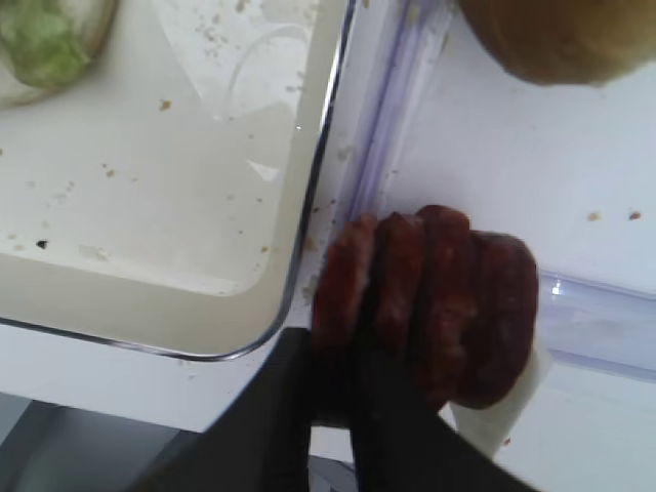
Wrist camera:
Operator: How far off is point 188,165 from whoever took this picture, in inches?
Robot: Roughly 6.5 inches.
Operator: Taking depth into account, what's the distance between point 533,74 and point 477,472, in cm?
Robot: approx 6.9 centimeters
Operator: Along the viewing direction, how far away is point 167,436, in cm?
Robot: Roughly 42.1 centimeters from the viewpoint.
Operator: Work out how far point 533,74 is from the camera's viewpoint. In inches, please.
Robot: Its depth is about 3.7 inches.
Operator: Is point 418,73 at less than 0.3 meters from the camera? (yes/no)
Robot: yes
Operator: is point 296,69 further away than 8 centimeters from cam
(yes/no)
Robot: yes
